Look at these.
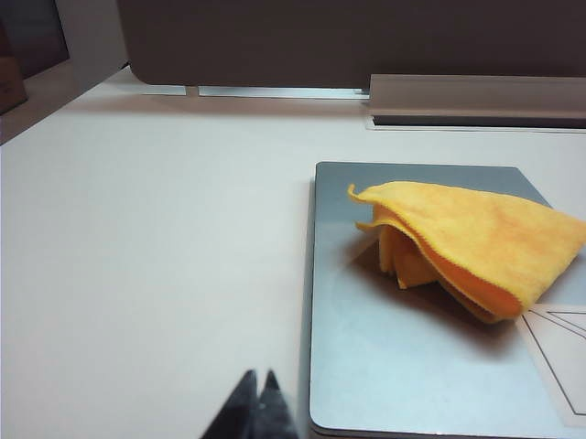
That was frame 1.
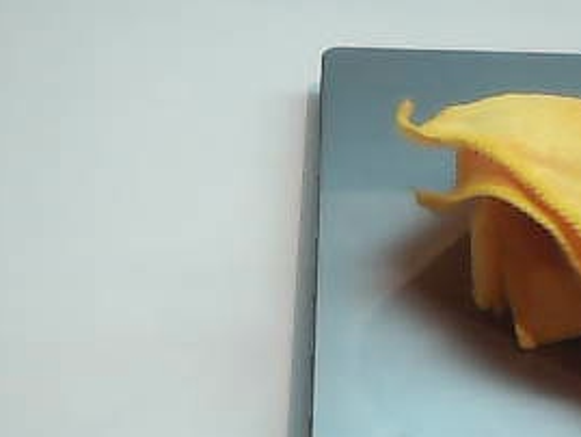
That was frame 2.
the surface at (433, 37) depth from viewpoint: 0.56 m
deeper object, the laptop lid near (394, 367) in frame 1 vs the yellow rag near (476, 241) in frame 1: the yellow rag
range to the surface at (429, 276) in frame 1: 0.30 m
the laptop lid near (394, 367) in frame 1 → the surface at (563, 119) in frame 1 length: 0.66 m
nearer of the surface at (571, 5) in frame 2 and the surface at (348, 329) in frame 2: the surface at (348, 329) in frame 2
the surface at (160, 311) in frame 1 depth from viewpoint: 0.31 m
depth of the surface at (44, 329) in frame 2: 0.34 m
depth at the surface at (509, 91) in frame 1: 0.73 m
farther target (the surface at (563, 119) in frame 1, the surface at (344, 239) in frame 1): the surface at (563, 119) in frame 1
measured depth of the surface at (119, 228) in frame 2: 0.39 m
